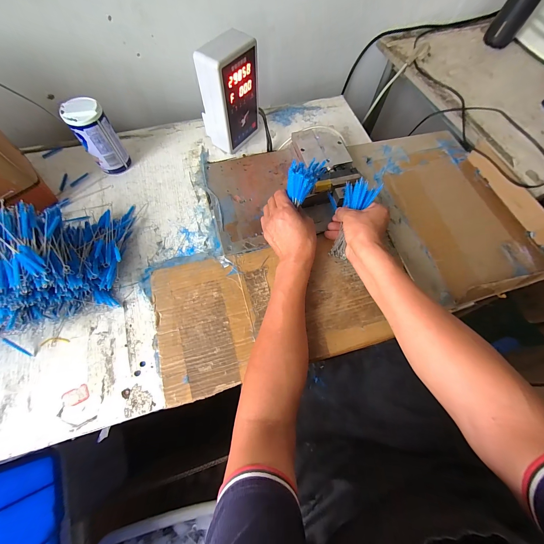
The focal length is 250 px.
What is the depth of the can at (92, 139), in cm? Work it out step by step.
Edges: (70, 99), (126, 170)
Real size ≈ 17.6 cm
Apparent size = sqrt((126 - 70)^2 + (170 - 99)^2) = 90 px
Distance from the camera = focal length * real size / apparent size = 250 * 17.6 / 90 = 48.9 cm
